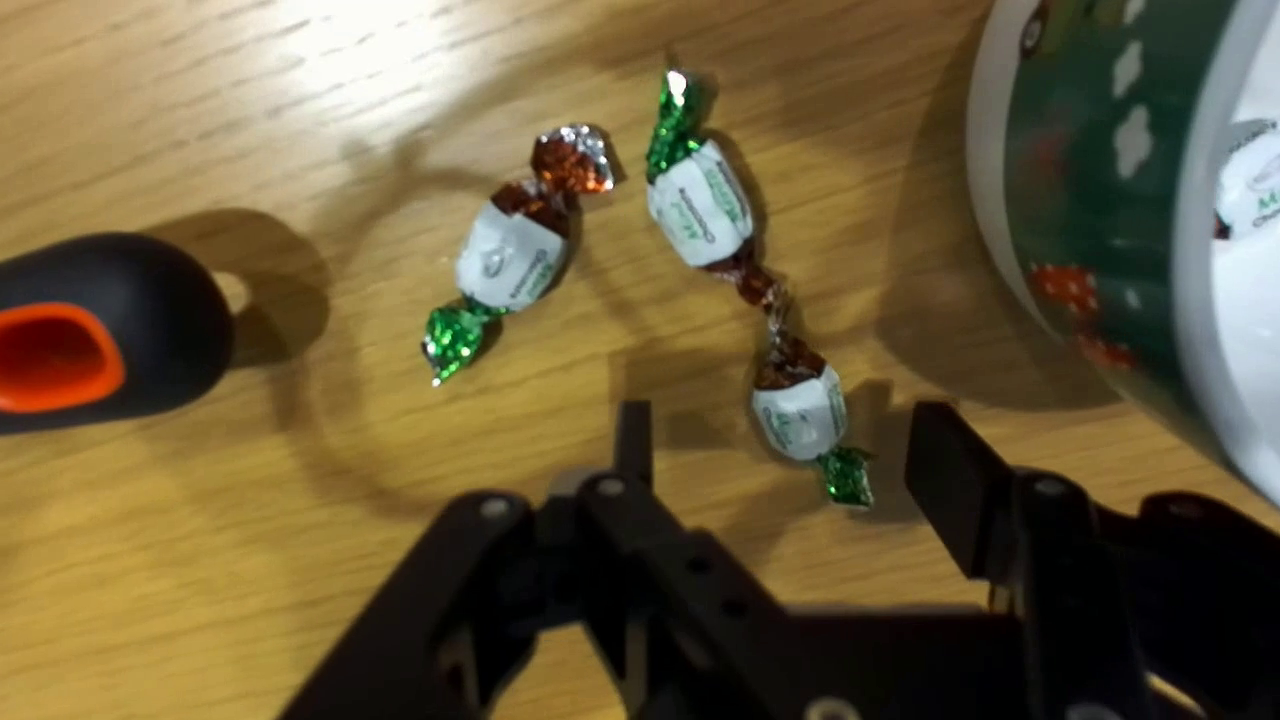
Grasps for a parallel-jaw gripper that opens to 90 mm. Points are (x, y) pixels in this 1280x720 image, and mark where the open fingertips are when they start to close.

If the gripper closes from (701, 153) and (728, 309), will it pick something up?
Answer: No

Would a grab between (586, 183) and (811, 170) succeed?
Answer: Yes

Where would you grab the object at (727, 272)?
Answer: [[620, 310], [846, 220]]

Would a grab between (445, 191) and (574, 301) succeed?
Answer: Yes

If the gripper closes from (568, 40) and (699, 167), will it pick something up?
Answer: No

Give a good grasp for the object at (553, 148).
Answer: [[426, 199], [591, 306]]

